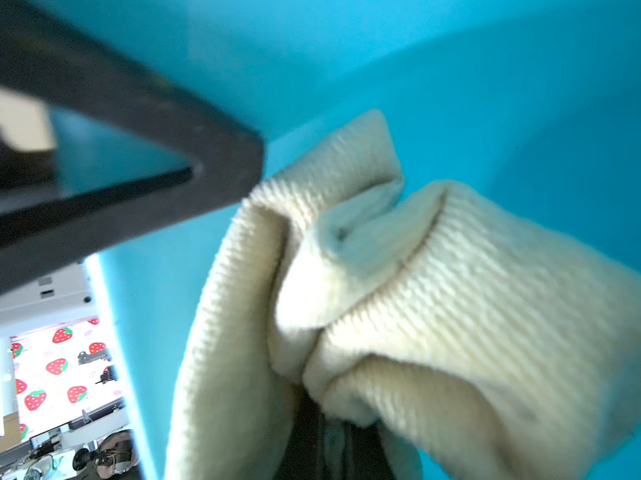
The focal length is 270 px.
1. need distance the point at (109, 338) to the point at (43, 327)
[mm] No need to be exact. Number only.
272
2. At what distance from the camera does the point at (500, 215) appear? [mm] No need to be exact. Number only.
63
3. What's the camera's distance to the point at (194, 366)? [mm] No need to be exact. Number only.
73
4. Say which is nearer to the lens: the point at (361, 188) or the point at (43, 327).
point at (361, 188)
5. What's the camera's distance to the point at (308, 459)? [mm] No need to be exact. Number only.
67
